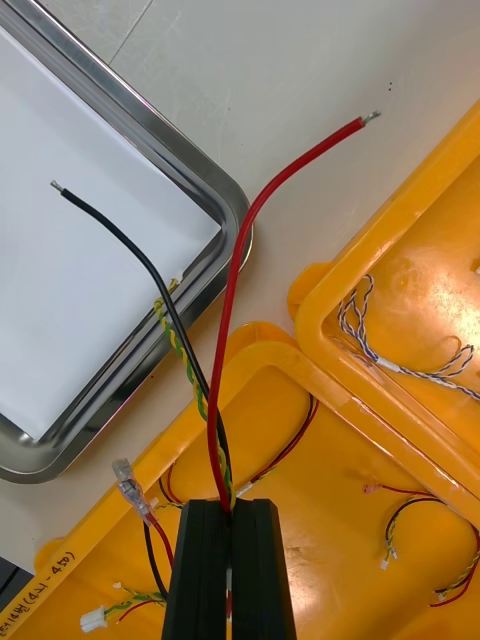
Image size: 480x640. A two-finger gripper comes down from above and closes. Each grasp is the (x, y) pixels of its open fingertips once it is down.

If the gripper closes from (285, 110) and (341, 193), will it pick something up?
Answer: Yes

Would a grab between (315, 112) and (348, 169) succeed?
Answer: Yes

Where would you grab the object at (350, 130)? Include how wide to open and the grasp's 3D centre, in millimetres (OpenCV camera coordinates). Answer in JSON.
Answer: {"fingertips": [[305, 122], [332, 175]], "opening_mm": 27, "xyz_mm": [40, -79, 182]}

